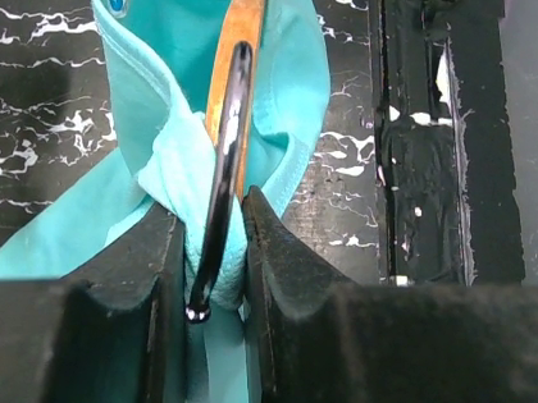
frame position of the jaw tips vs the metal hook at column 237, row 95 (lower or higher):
Lower.
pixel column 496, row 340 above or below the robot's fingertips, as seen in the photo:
Below.
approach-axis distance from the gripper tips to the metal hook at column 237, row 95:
0.4 inches.
